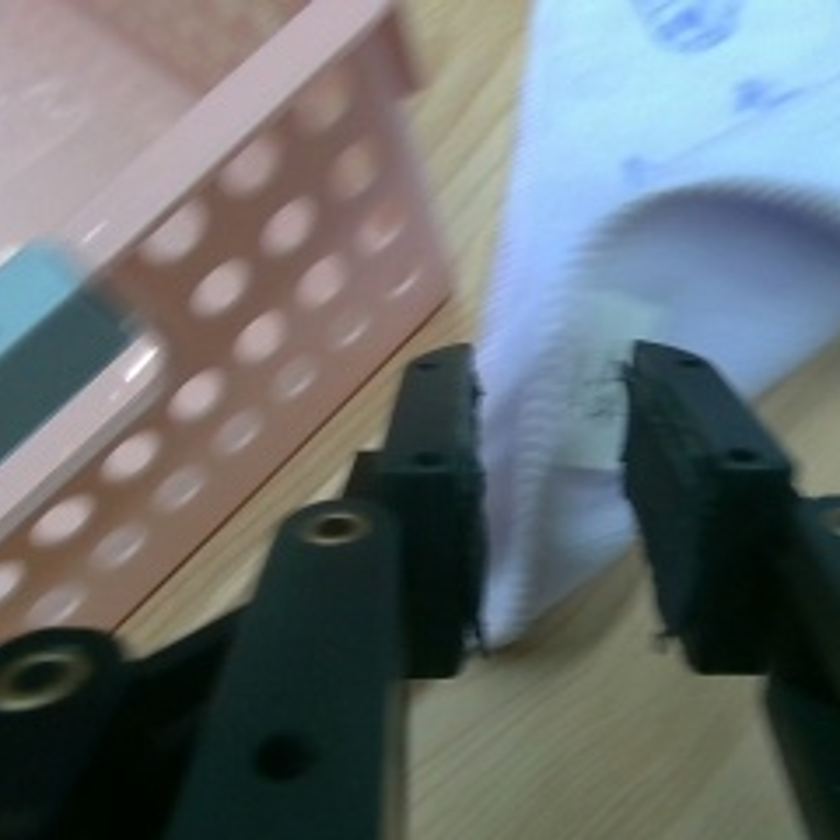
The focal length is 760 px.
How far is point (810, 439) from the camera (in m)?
0.149
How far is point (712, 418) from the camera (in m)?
0.087
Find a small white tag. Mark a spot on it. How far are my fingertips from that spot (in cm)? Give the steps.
Where the fingertips would meet: pixel (565, 433), depth ≈ 11.2 cm
Small white tag: pixel (617, 316), depth ≈ 12.8 cm
Forward = object depth - fingertip depth = 12.8 - 11.2 = 1.6 cm
Right of the fingertips ≈ 1.0 cm
Down from the fingertips ≈ -1.9 cm
Straight-line distance = √(forward² + right² + down²) = √(1.6² + 1.0² + (-1.9)²) = 2.7 cm
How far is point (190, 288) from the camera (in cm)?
11.6
